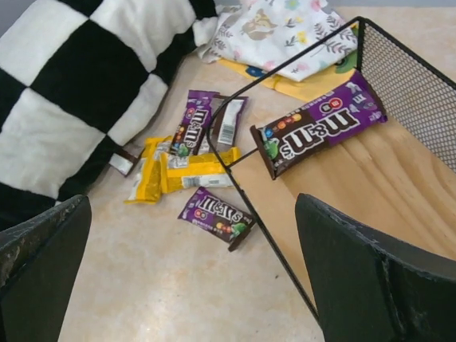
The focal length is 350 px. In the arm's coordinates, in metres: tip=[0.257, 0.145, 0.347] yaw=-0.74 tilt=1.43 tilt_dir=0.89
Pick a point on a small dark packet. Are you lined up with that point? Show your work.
Small dark packet: at (348, 110)
Spot straight below the gripper: (298, 306)
Gap right in the image ≈ 0.090 m
Gap up in the image ≈ 0.133 m
Image right, in the arm's axes = (cos(yaw), sin(yaw)) = (cos(-0.74), sin(-0.74)) = (0.738, -0.674)
Image up, in the arm's axes = (-sin(yaw), cos(yaw)) = (0.674, 0.738)
Move = gap right * image right + gap up * image up = 0.090 * (0.738, -0.674) + 0.133 * (0.674, 0.738) = (0.156, 0.037) m
New position = tip + move = (0.257, 0.145) + (0.156, 0.037) = (0.413, 0.182) m
Distance to move = sqrt(0.156^2 + 0.037^2) = 0.160 m
Lined up (within 0.02 m)? 0.160 >= 0.02, so no
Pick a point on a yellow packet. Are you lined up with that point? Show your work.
Yellow packet: at (146, 190)
Spot straight below the gripper: (298, 306)
Gap right in the image ≈ -0.209 m
Gap up in the image ≈ 0.177 m
Image right, in the arm's axes = (cos(yaw), sin(yaw)) = (cos(-0.74), sin(-0.74)) = (0.738, -0.674)
Image up, in the arm's axes = (-sin(yaw), cos(yaw)) = (0.674, 0.738)
Move = gap right * image right + gap up * image up = -0.209 * (0.738, -0.674) + 0.177 * (0.674, 0.738) = (-0.035, 0.271) m
New position = tip + move = (0.257, 0.145) + (-0.035, 0.271) = (0.222, 0.416) m
Distance to move = sqrt((-0.035)^2 + 0.271^2) = 0.273 m
Lined up (within 0.02 m)? 0.273 >= 0.02, so no
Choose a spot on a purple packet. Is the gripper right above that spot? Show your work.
Purple packet: at (188, 135)
Spot straight below the gripper: (298, 306)
Gap right in the image ≈ -0.141 m
Gap up in the image ≈ 0.272 m
Image right, in the arm's axes = (cos(yaw), sin(yaw)) = (cos(-0.74), sin(-0.74)) = (0.738, -0.674)
Image up, in the arm's axes = (-sin(yaw), cos(yaw)) = (0.674, 0.738)
Move = gap right * image right + gap up * image up = -0.141 * (0.738, -0.674) + 0.272 * (0.674, 0.738) = (0.079, 0.296) m
New position = tip + move = (0.257, 0.145) + (0.079, 0.296) = (0.336, 0.441) m
Distance to move = sqrt(0.079^2 + 0.296^2) = 0.306 m
Lined up (within 0.02 m)? 0.306 >= 0.02, so no
